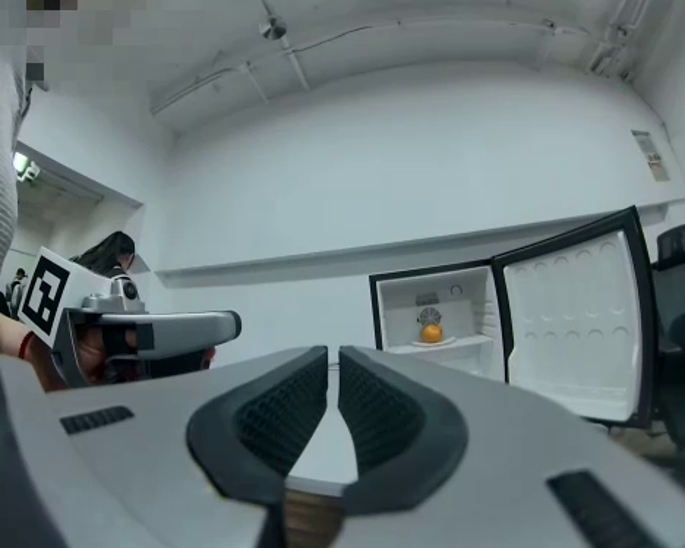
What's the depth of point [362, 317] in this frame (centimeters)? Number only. 141
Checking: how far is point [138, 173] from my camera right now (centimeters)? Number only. 162
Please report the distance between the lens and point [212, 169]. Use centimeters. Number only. 179
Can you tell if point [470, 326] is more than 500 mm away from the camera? yes
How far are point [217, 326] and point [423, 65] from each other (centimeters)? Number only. 251
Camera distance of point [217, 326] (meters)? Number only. 0.13
